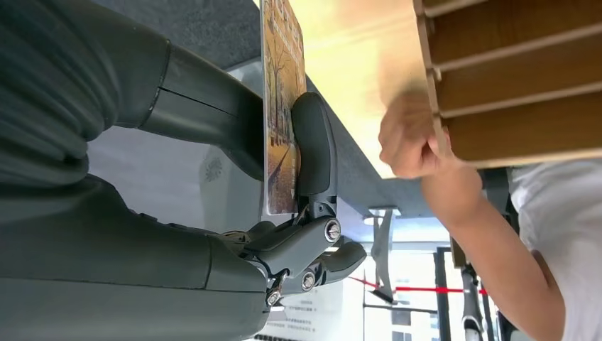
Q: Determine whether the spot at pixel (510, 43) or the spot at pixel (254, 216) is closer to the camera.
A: The spot at pixel (510, 43).
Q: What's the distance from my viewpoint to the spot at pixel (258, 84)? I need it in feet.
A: About 4.9 feet.
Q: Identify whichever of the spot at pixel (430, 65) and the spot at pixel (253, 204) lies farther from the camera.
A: The spot at pixel (253, 204).
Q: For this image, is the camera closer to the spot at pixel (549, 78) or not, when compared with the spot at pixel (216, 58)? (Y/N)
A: Y.
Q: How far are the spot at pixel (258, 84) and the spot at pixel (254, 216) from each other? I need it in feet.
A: About 2.1 feet.
